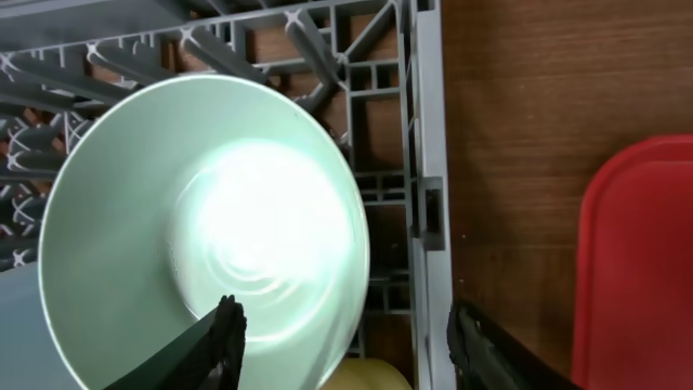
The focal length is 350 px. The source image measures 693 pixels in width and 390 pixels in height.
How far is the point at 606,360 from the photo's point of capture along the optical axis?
0.219 meters

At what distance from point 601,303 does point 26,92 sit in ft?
1.325

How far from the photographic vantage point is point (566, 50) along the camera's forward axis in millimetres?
220

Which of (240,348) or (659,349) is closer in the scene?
(240,348)

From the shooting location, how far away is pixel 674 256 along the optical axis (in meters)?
0.211

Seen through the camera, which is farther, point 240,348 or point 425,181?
point 425,181

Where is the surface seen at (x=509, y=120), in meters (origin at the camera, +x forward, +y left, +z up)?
(0.228, -0.106, 0.050)

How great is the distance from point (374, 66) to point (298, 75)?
5.7 cm

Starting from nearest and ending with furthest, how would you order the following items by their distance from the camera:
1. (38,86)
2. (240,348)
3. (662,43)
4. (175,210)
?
(240,348) → (175,210) → (662,43) → (38,86)

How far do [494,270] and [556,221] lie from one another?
50mm

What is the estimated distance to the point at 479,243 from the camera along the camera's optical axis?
0.763ft

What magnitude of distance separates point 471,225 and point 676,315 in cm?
13.0

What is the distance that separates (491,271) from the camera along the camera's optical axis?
23.2 centimetres

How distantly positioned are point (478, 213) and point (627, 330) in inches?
4.51

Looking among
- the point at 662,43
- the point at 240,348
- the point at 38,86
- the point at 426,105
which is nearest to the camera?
the point at 240,348

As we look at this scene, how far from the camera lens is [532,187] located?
0.742ft

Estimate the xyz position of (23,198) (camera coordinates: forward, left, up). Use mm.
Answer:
(277, 257, -1)

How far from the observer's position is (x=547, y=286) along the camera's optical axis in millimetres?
226

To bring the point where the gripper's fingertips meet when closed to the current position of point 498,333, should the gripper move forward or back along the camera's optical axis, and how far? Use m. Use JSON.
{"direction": "back", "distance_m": 0.023}

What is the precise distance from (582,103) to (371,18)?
0.146 metres

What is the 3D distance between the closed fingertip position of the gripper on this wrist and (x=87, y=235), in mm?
116

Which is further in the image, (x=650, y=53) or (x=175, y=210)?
(x=650, y=53)

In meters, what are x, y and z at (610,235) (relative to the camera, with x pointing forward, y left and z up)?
(0.217, -0.165, -0.024)

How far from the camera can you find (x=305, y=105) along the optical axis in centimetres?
23.8

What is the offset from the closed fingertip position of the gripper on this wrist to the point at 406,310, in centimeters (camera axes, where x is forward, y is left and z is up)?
(13.2, -4.0, -4.0)

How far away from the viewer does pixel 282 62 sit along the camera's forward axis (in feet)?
0.799

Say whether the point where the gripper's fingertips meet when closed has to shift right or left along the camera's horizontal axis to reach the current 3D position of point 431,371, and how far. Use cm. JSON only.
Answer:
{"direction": "right", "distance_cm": 3.6}
